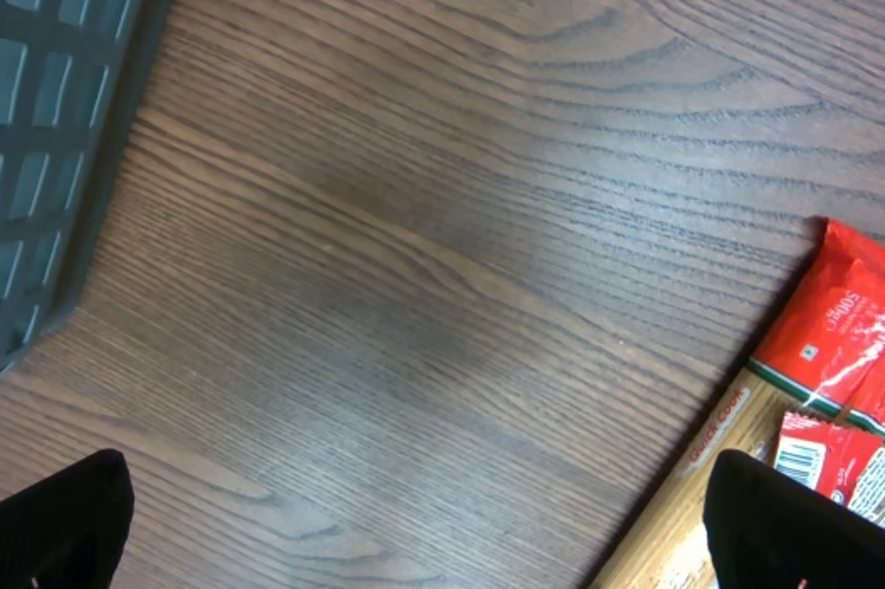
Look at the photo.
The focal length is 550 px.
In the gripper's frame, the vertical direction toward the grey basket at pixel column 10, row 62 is up.
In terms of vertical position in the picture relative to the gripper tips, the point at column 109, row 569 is further down.
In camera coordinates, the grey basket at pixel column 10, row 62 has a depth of 0.17 metres.
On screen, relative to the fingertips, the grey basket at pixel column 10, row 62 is higher.
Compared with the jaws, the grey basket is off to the left.
